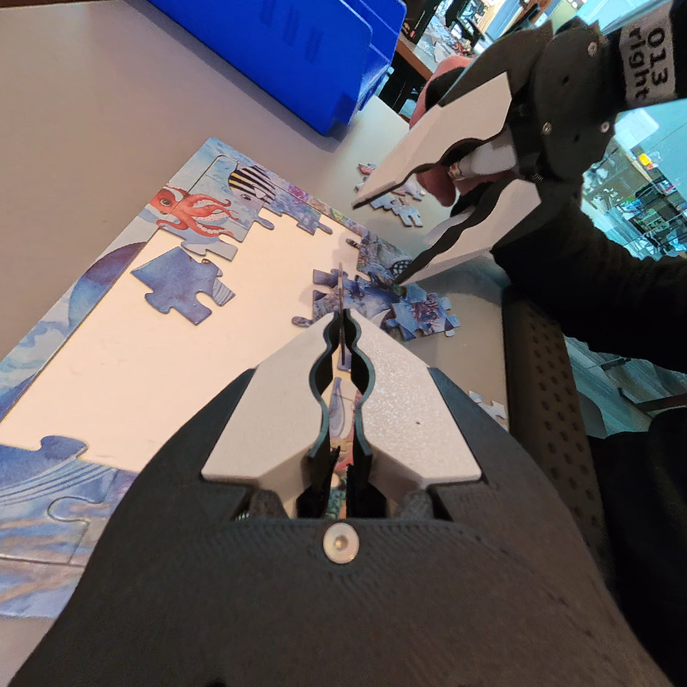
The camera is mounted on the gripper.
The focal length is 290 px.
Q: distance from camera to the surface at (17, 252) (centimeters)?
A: 14.4 centimeters
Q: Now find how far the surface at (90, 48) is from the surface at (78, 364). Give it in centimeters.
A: 26.3 centimeters
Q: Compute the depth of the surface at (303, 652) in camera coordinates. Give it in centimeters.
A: 3.8 centimeters
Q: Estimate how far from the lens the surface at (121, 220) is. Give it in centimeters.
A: 17.7 centimeters
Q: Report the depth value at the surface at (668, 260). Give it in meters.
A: 0.329 meters
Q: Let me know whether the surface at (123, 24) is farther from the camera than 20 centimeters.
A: yes
